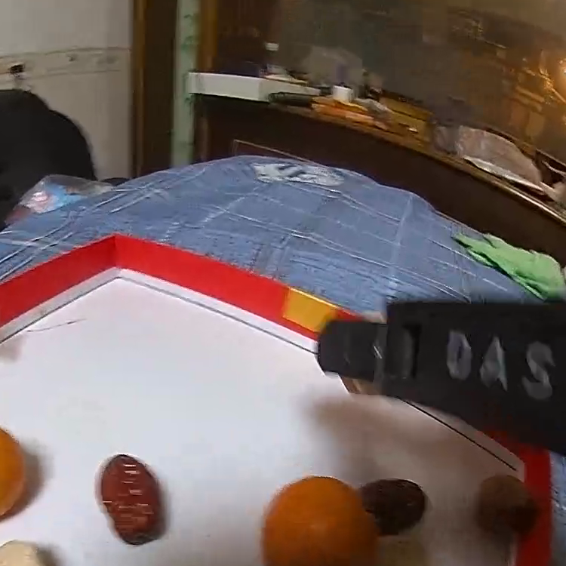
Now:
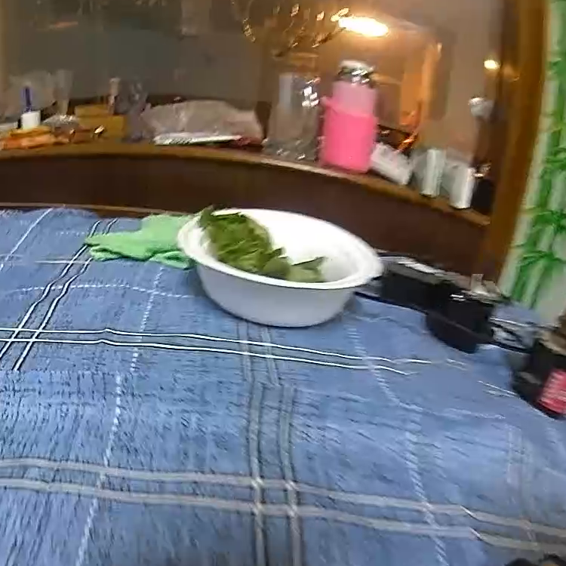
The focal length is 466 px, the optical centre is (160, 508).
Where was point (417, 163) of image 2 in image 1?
out of view
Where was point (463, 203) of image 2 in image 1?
out of view
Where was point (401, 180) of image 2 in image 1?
out of view
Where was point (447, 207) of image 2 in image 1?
out of view
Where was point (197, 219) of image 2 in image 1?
out of view
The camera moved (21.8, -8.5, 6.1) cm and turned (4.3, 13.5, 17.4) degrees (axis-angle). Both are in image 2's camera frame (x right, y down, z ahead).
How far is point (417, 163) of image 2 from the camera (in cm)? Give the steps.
In image 1: out of view, so can't triangulate
Estimated depth ≈ 47.3 cm
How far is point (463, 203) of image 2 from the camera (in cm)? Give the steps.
In image 1: out of view, so can't triangulate
Estimated depth ≈ 44.8 cm
